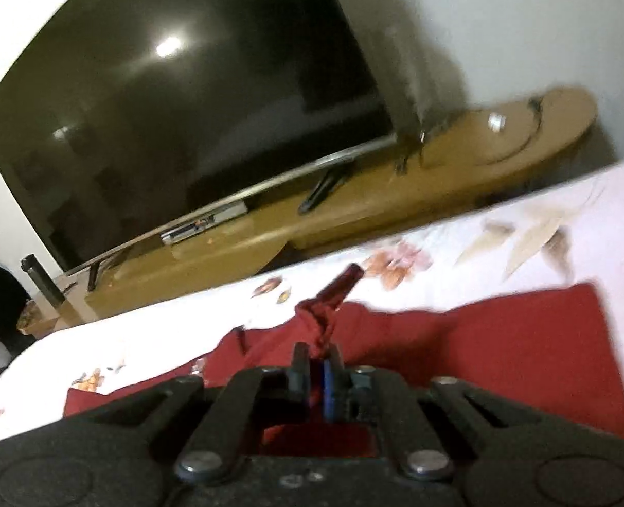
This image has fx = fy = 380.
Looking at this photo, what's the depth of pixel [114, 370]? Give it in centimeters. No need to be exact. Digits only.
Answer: 42
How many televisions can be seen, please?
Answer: There is one television.
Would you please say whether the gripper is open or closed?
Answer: The gripper is closed.
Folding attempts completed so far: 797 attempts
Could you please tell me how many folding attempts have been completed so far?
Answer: So far, 797 attempts have been completed.
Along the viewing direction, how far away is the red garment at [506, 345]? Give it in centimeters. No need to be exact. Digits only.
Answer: 22
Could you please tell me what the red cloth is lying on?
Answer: A white floral-patterned sheet
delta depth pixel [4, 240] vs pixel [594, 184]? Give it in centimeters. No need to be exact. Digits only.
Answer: 126
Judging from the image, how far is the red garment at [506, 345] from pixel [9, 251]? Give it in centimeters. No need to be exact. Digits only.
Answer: 227
